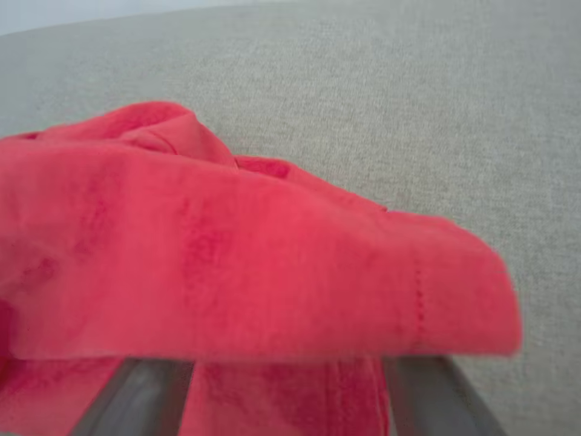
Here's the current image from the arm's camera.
<question>Checking: how far is point (135, 20) from my camera right now, in mm? Roughly is fine.</question>
<answer>318 mm</answer>
<question>which is deeper point (62, 53) or point (428, 88)</question>
<answer>Point (62, 53)</answer>
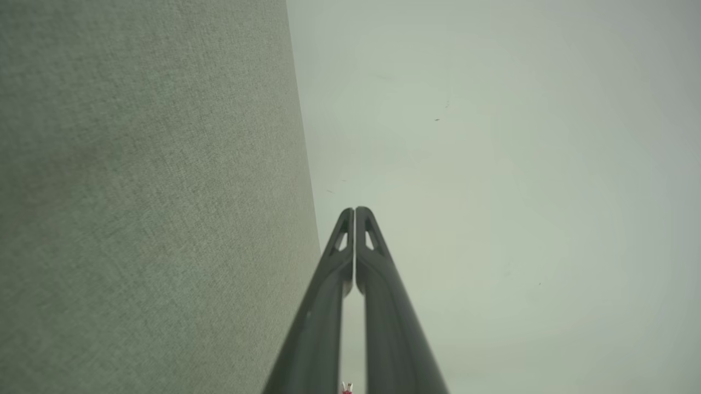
<question>Checking: how far is point (450, 58) from my camera right now, in mm? Roughly is fine.</question>
<answer>519 mm</answer>
<question>which is deeper point (603, 122) or point (219, 375)</question>
<answer>Point (603, 122)</answer>
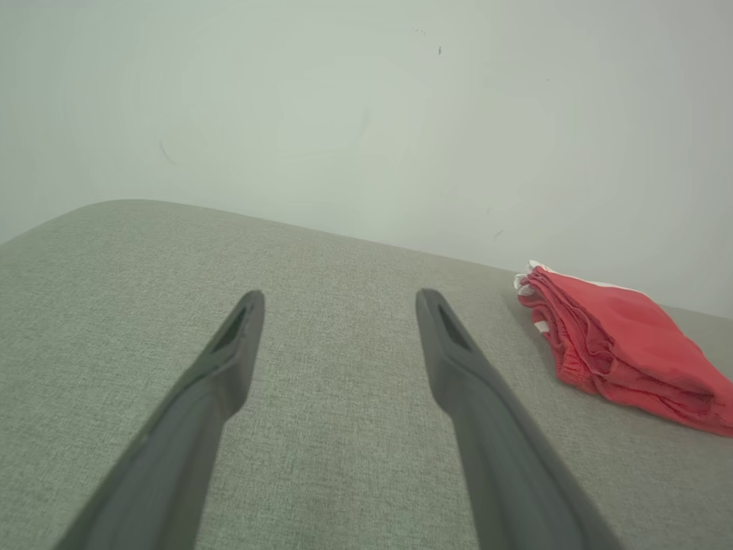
<question>Checking: how far is point (283, 178) from my camera right now, in mm? Roughly is fine.</question>
<answer>628 mm</answer>
<question>which is deeper point (677, 63) or point (637, 399)</question>
<answer>Point (677, 63)</answer>
